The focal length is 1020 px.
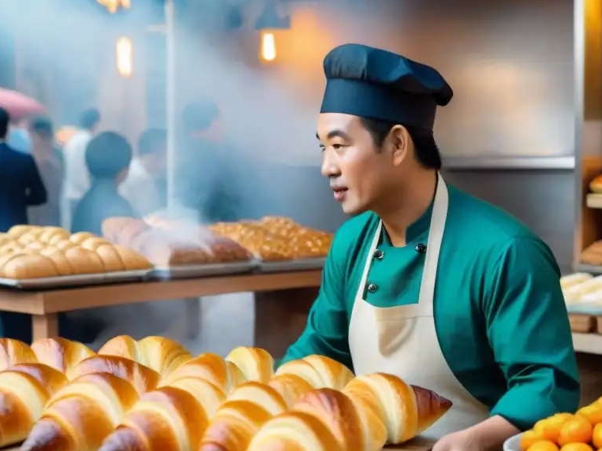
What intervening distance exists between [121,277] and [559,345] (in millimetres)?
2765

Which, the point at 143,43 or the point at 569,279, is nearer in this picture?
the point at 569,279

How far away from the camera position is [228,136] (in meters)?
6.16

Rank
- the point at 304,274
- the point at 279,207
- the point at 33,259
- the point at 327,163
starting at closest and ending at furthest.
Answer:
1. the point at 327,163
2. the point at 33,259
3. the point at 304,274
4. the point at 279,207

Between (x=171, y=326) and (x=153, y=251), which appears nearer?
(x=153, y=251)

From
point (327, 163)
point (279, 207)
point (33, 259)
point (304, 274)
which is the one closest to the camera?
point (327, 163)

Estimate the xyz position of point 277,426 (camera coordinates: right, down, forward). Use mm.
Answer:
(-33, 278, 1397)

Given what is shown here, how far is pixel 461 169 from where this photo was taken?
5.25 metres

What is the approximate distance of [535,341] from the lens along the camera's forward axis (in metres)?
1.78

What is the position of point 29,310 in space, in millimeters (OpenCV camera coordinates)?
(-1057, 331, 3958)

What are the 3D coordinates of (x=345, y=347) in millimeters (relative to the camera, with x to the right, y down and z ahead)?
(95, 263, 2187)

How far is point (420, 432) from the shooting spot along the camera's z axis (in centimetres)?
168

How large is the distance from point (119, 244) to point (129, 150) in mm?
698

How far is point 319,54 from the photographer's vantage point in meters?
5.82

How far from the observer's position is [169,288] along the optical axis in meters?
4.37

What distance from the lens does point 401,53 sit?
216 inches

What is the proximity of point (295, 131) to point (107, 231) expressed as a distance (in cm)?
142

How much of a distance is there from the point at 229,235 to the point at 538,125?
1.61m

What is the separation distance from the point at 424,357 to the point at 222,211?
4.02 metres

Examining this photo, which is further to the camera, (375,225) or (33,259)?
(33,259)

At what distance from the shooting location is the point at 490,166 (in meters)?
5.12

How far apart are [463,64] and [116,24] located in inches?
104

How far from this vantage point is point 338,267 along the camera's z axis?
7.17 ft
